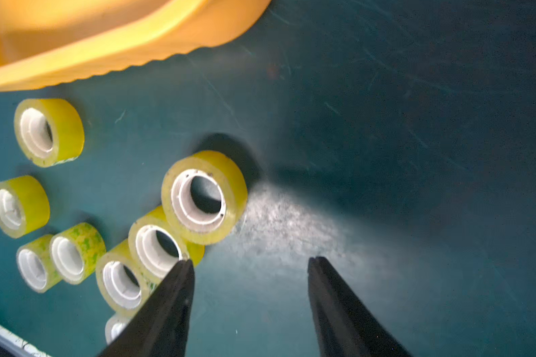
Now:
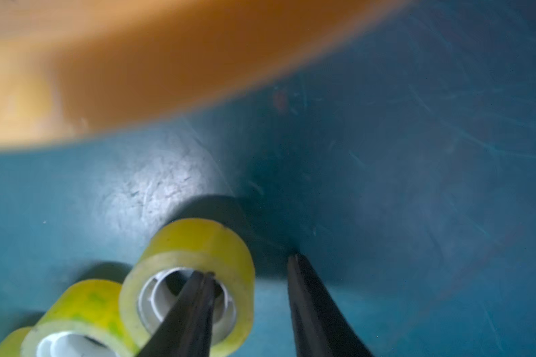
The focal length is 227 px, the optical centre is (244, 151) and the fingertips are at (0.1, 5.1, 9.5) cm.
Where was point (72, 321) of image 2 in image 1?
[154, 218]
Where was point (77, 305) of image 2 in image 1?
[156, 212]
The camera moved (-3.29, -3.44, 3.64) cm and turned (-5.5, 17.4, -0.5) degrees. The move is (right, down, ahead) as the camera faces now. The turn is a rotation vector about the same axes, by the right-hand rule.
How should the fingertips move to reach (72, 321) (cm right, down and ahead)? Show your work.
In image 1: (154, 218)
Lens distortion: small
Without the rotation = (154, 218) rotated by (5.5, -17.4, 0.5) degrees = (63, 204)
Disparity in y = 204 - 321 = -117 px
Pixels from centre = 204 - 151 = 53 px
Depth = (focal length * move down - pixels from centre * move ahead) / disparity = (227 * (-3.44) - 53 * 3.64) / (-117) = (-780.88 - 192.92) / (-117) = -973.8 / (-117) = 8.3 cm
Right of the camera ≈ -6.3 cm
Down from the camera ≈ 5.8 cm
Offset = (right, down, depth) - fingertips = (-6.3, 5.8, 8.3) - (0.1, 5.1, 9.5) = (-6.4, 0.7, -1.2) cm
If I closed now, would that point be between the fingertips? no
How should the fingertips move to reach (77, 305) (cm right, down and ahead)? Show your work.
In image 1: (156, 212)
Lens distortion: small
Without the rotation = (156, 212) rotated by (5.5, -17.4, 0.5) degrees = (66, 197)
Disparity in y = 197 - 305 = -108 px
Pixels from centre = 197 - 151 = 46 px
Depth = (focal length * move down - pixels from centre * move ahead) / disparity = (227 * (-3.44) - 46 * 3.64) / (-108) = (-780.88 - 167.44) / (-108) = -948.32 / (-108) = 8.8 cm
Right of the camera ≈ -6.5 cm
Down from the camera ≈ 5.6 cm
Offset = (right, down, depth) - fingertips = (-6.5, 5.6, 8.8) - (0.1, 5.1, 9.5) = (-6.6, 0.5, -0.7) cm
If I closed now, would that point be between the fingertips? no
